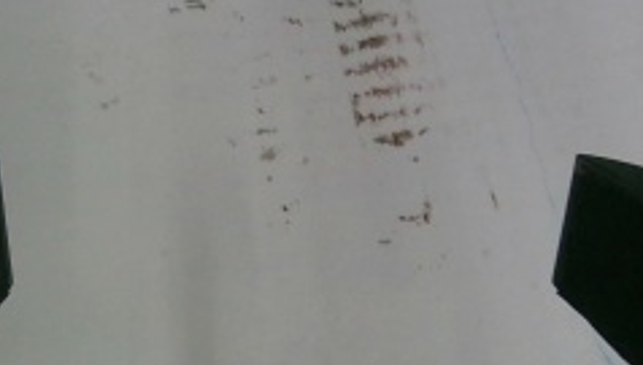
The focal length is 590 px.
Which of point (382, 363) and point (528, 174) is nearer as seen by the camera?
point (382, 363)

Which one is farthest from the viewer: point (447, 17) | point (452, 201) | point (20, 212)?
point (447, 17)

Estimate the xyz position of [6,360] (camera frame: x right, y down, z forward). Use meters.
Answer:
(-0.110, 0.063, 0.195)

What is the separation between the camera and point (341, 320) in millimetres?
229

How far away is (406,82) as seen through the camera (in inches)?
10.31

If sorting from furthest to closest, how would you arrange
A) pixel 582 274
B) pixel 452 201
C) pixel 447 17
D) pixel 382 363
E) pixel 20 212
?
pixel 447 17 → pixel 452 201 → pixel 382 363 → pixel 20 212 → pixel 582 274

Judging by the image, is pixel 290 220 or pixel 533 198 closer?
pixel 290 220

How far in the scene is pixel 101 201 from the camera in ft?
0.71

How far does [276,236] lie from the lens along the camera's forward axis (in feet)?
0.76

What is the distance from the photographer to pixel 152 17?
241 millimetres

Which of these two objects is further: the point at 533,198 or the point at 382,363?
the point at 533,198

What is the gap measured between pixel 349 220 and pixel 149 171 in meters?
0.08

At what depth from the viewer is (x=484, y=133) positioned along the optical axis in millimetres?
264

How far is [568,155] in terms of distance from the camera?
27.1cm

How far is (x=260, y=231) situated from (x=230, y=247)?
1.3cm

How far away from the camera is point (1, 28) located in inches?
8.79

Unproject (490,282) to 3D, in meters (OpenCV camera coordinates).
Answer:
(0.065, 0.039, 0.247)

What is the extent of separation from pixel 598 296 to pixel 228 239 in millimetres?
150

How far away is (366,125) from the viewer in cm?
25.2

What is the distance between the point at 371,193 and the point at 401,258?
0.091ft

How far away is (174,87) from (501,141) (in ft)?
0.46

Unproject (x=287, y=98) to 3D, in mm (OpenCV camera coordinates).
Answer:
(-15, -35, 246)

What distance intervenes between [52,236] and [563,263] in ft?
0.57
